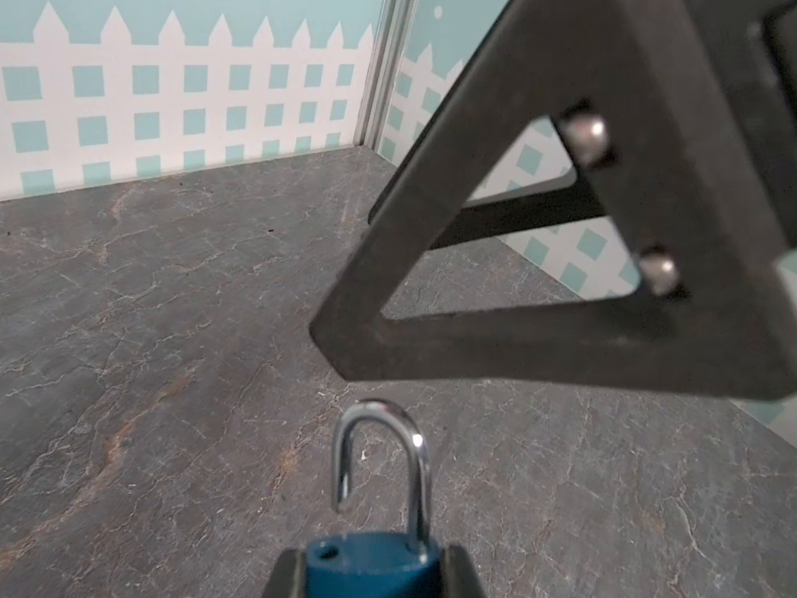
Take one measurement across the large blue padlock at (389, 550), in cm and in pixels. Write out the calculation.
Real size ≈ 2.4 cm
Opposite edges: (306, 550), (439, 550)
Apparent size = 439 − 306 = 133 px
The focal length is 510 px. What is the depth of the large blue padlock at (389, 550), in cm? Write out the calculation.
Depth = focal length × real size / apparent size = 510 × 2.4 / 133 = 9.2 cm
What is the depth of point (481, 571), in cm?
32.8
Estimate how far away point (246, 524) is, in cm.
31.5
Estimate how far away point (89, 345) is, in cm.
38.8
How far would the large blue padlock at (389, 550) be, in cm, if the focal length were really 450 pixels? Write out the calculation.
Depth = focal length × real size / apparent size = 450 × 2.4 / 133 = 8.1 cm
